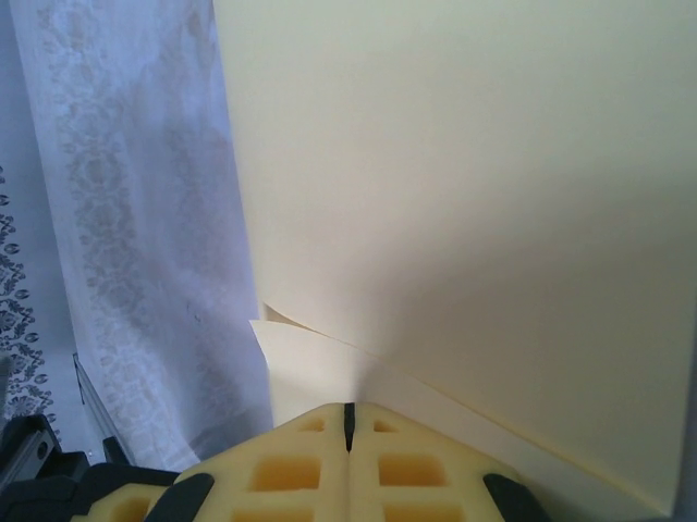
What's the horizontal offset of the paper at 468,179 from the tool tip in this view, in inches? 0.7 in to the right
